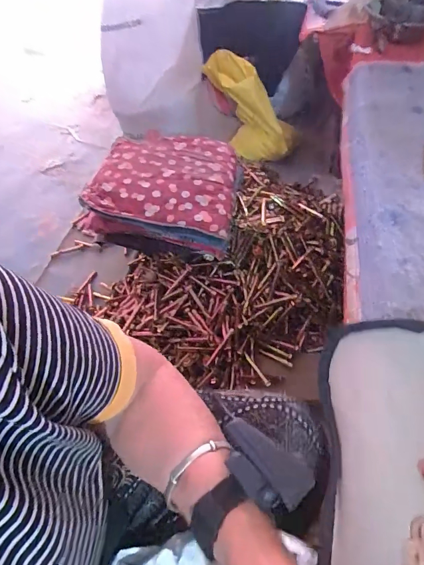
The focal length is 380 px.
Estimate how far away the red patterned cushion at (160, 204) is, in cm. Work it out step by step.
Endpoints: (79, 196), (236, 196)
Actual span ≈ 37.8 cm
Span in pixels = 236 - 79 = 157 px
Distance from the camera = focal length · actual span / span in pixels = 380 · 37.8 / 157 = 91.5 cm
